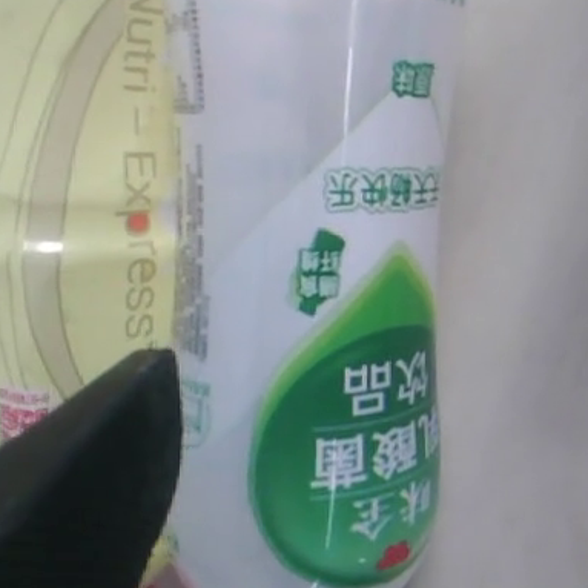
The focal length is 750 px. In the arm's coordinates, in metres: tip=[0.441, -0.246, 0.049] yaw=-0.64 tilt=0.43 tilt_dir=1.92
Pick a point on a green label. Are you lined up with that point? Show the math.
Green label: pixel (344, 456)
Spot straight below the gripper: (508, 301)
Offset right in the image ≈ -0.019 m
Offset up in the image ≈ -0.019 m
Image right, in the arm's axes = (cos(yaw), sin(yaw)) = (cos(-0.64), sin(-0.64)) = (0.802, -0.597)
Image up, in the arm's axes = (-sin(yaw), cos(yaw)) = (0.597, 0.802)
Move = offset right × image right + offset up × image up = -0.019 × (0.802, -0.597) + (-0.019) × (0.597, 0.802) = (-0.027, -0.004) m
Goal = tip + move = (0.441, -0.246) + (-0.027, -0.004) = (0.414, -0.250) m
Distance to move = √((-0.027)² + (-0.004)²) = 0.027 m
Lined up (within 0.02 m)? 0.027 ≥ 0.02, so no
